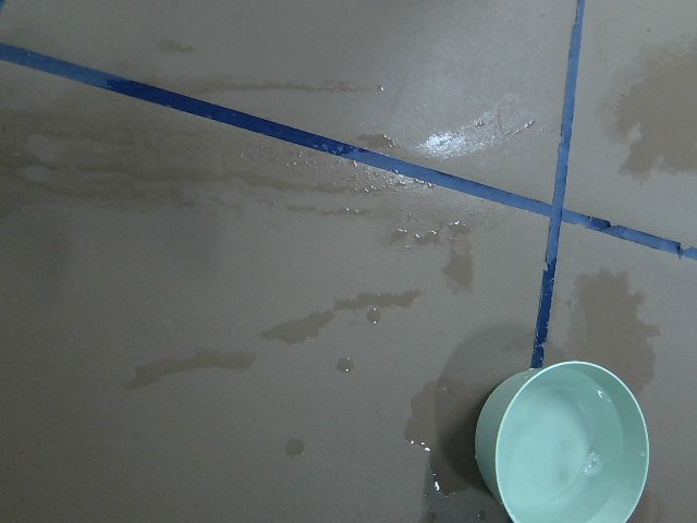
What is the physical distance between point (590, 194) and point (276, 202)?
0.251 meters

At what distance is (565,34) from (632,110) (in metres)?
0.085

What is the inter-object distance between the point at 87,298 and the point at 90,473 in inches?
3.89

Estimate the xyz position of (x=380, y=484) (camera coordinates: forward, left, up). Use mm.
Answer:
(332, -21, -144)

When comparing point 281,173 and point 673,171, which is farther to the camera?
point 673,171

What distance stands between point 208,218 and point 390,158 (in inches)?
5.17

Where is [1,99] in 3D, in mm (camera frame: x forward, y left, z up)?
(288, 199, 94)

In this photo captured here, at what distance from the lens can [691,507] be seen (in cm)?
40.4

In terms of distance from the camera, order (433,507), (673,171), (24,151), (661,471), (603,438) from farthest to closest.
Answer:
1. (673,171)
2. (661,471)
3. (603,438)
4. (433,507)
5. (24,151)

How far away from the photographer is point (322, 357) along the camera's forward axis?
1.080ft

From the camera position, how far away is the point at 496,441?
31.2 centimetres

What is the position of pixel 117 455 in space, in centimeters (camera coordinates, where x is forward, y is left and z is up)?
(28.9, 13.3, -11.0)

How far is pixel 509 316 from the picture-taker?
0.372 m

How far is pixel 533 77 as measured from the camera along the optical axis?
0.397 meters

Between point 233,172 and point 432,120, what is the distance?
149mm

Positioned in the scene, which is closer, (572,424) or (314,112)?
(314,112)

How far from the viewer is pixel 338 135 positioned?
0.346 meters

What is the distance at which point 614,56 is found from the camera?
42.3cm

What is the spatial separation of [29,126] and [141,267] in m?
0.102

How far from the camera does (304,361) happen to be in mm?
325

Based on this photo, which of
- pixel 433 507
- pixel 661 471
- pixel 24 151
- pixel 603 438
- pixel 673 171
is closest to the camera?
pixel 24 151

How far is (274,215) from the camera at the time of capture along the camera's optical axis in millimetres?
328

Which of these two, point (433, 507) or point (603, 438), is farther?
point (603, 438)
